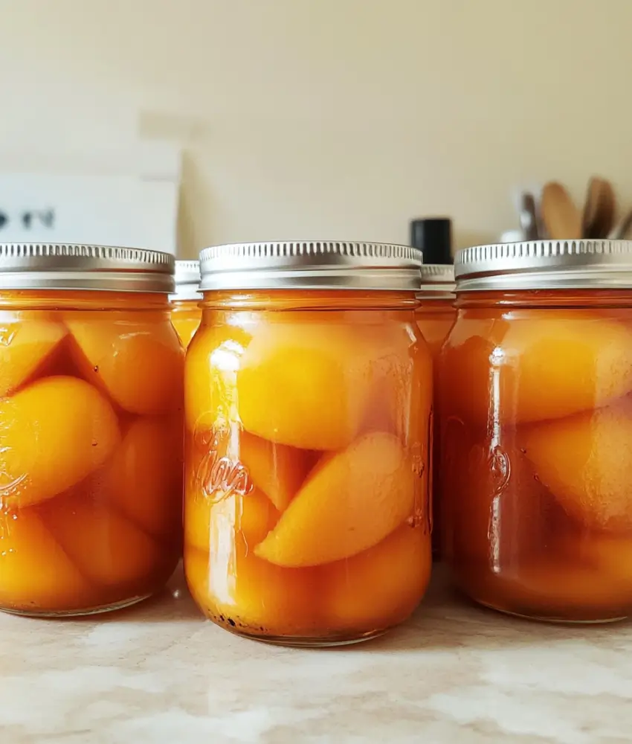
measured depth of the glass jar neck at 308,300: 37.8cm
measured depth of the orange peach segment at 346,504: 37.4cm
measured depth of the wooden utensil at 598,209: 67.5cm
measured depth of the glass jar base at 305,639: 37.9cm
measured depth of the silver metal lid at 310,265: 37.2cm
measured depth of the glass mason jar at 306,442: 37.2cm
point 198,164 camera depth: 67.5cm
lens-to-point 606,455 distance: 39.1cm
